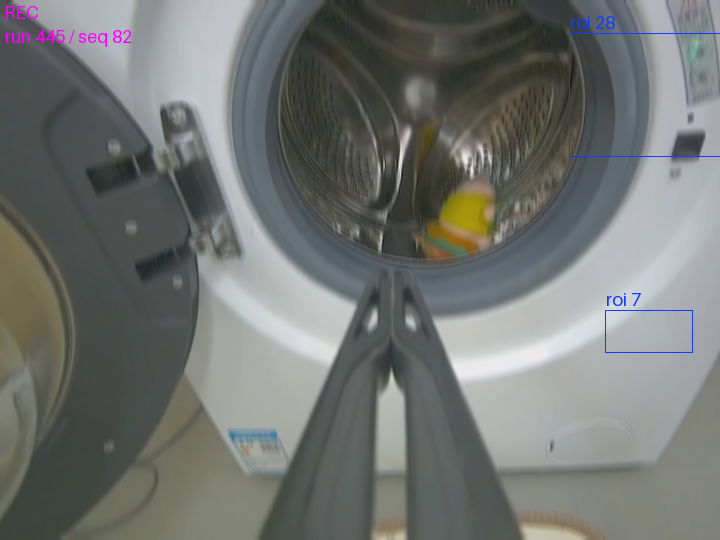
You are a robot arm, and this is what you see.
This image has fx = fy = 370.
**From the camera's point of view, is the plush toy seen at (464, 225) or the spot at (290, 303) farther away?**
the plush toy seen at (464, 225)

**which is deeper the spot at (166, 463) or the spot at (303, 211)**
the spot at (166, 463)

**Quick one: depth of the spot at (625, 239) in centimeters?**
32.0 centimetres

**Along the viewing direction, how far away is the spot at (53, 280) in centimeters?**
26.8 centimetres

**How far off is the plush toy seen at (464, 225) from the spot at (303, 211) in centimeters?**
26.8 centimetres

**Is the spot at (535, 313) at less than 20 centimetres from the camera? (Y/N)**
N

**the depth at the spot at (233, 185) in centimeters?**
34.2 centimetres

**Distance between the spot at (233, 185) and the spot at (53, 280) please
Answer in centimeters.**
14.7 centimetres

